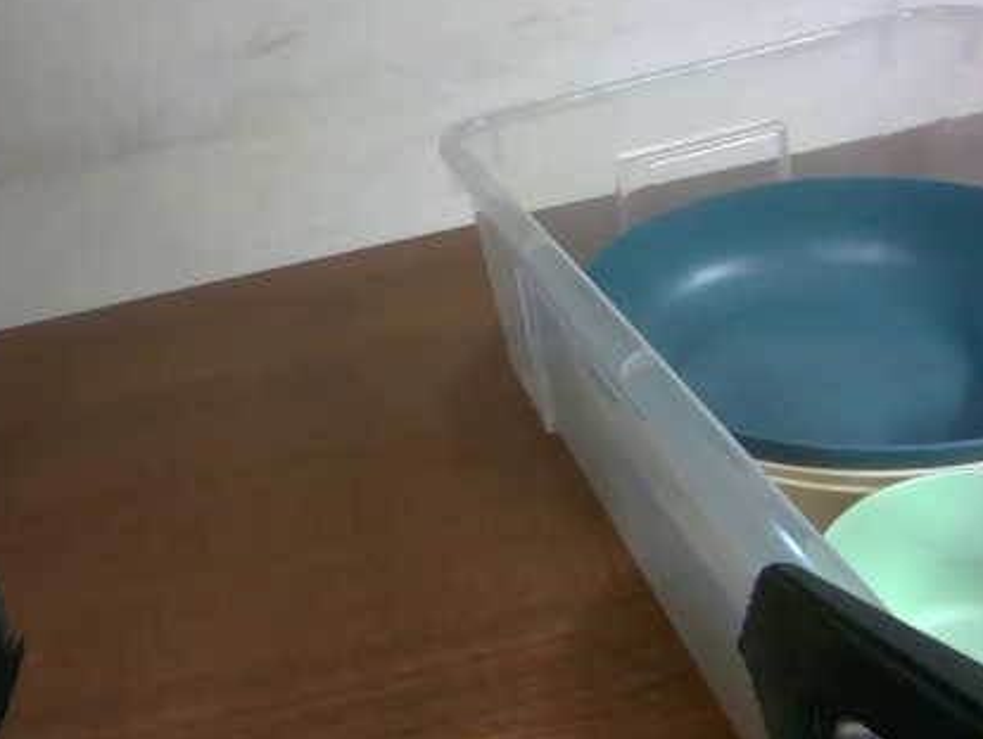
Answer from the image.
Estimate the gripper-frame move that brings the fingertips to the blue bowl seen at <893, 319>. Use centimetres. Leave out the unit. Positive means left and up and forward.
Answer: [-23.5, -7.6, 25.2]
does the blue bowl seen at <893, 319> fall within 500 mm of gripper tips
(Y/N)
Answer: Y
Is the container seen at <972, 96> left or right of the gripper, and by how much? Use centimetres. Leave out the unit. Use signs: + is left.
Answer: -29.5
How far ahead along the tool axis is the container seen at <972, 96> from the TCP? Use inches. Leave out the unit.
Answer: 13.0
